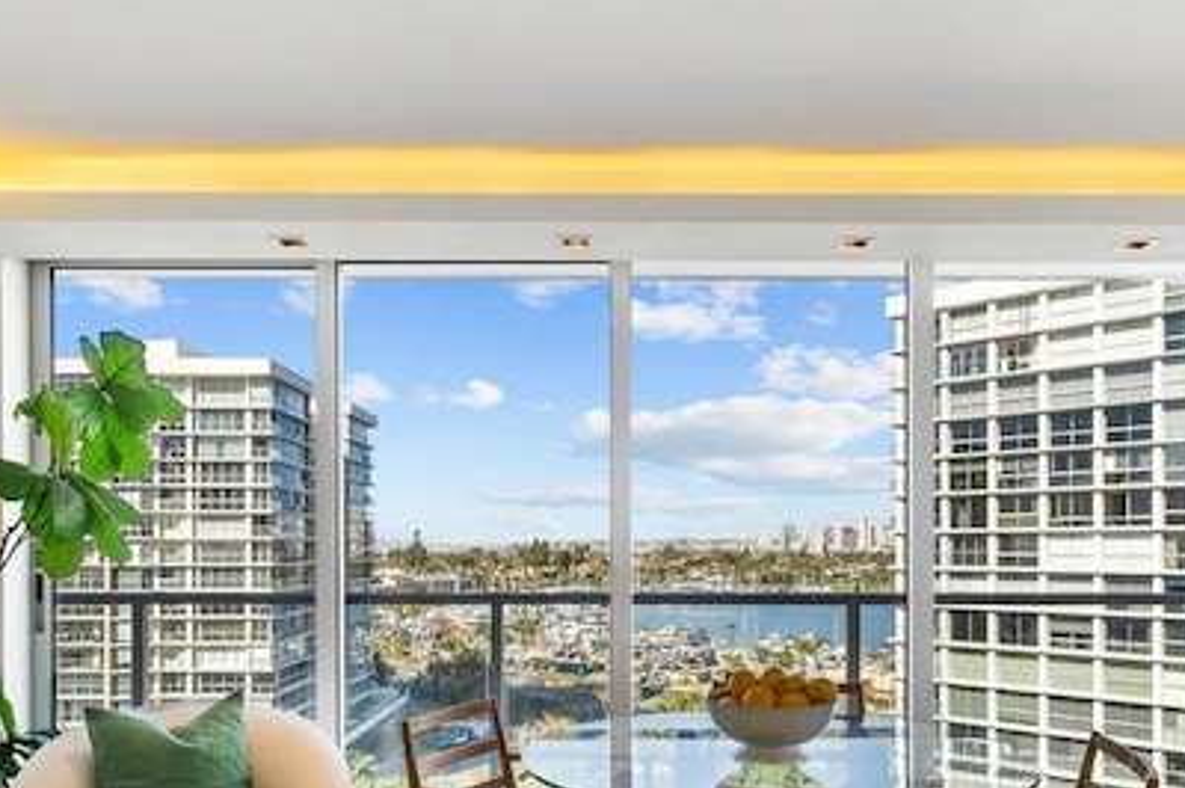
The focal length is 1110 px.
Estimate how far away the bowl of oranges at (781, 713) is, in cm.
273.4
